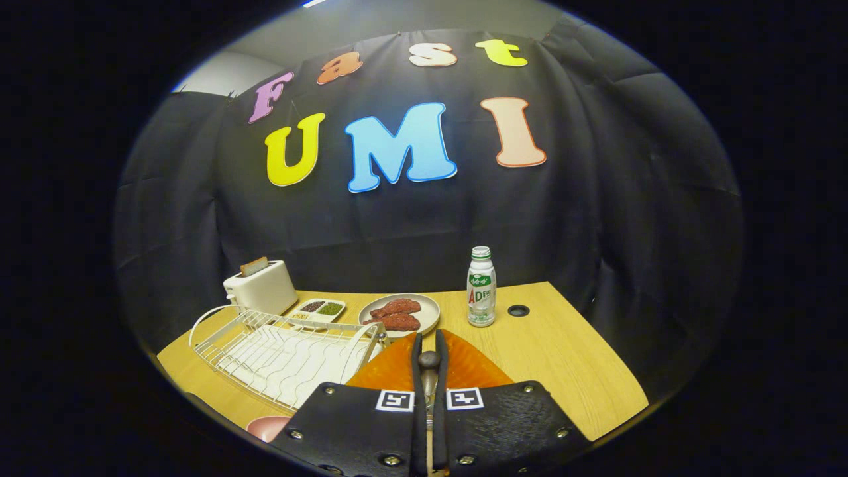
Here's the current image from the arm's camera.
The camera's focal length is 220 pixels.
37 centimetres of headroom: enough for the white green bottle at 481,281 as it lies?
yes
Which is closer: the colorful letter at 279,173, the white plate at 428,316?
white plate
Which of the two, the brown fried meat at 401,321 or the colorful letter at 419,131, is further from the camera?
colorful letter
